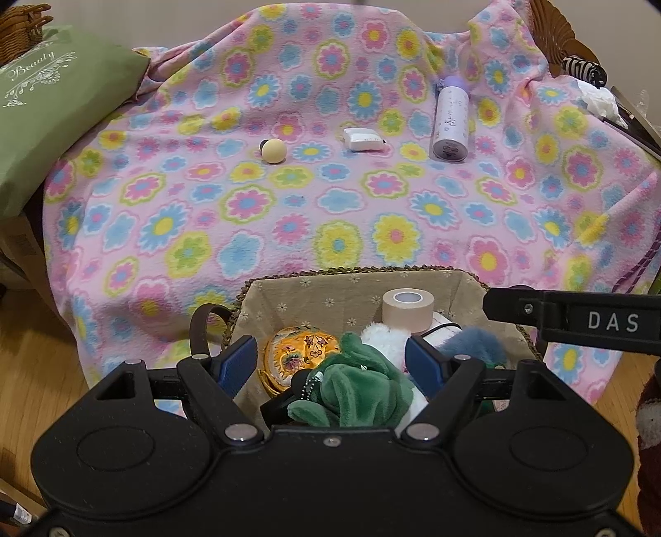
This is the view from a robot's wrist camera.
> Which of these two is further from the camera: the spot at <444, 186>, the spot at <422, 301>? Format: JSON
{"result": "spot at <444, 186>"}
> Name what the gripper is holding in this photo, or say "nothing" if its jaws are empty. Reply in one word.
Nothing
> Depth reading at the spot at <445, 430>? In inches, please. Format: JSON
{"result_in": 2}
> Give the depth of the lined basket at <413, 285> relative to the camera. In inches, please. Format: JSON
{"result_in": 12}
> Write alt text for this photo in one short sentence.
A black robotic gripper faces a fabric-lined basket of assorted items in front of a pink floral blanket.
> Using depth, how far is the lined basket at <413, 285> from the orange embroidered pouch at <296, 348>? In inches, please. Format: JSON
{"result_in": 5}
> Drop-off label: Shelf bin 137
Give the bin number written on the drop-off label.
Bin 137
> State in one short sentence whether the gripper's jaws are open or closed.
The gripper's jaws are open.
